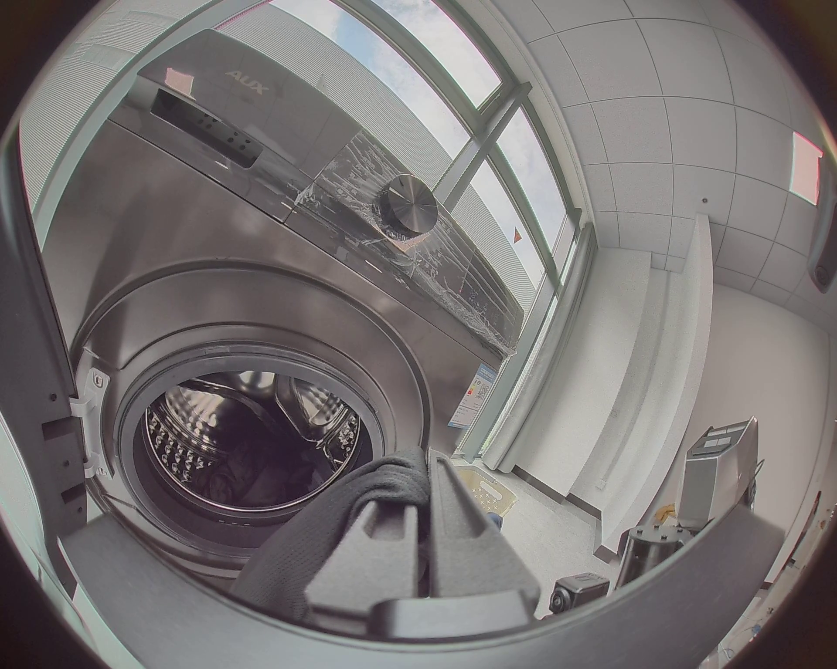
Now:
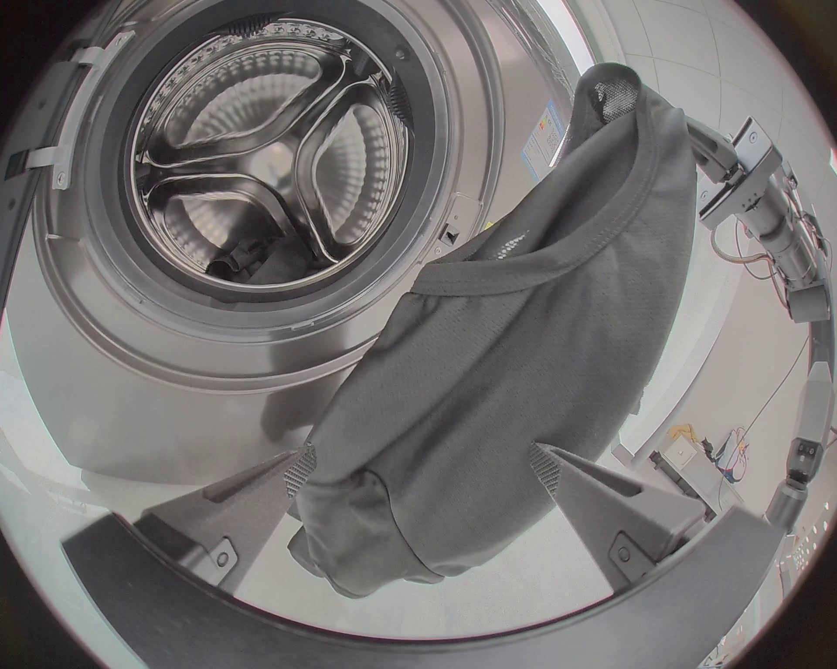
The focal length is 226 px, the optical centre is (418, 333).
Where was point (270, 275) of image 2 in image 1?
[261, 493]
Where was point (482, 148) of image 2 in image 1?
[413, 436]
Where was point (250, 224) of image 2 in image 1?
[239, 419]
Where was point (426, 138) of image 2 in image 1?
[366, 445]
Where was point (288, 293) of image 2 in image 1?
[277, 520]
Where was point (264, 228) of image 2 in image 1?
[250, 423]
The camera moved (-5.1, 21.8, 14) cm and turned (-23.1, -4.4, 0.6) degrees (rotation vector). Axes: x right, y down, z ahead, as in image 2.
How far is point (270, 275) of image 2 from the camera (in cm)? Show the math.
In image 1: (261, 493)
Lens distortion: too large to triangulate
Depth: about 26.1 cm
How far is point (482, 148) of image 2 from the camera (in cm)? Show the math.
In image 1: (413, 436)
Lens distortion: too large to triangulate
Depth: about 19.9 cm
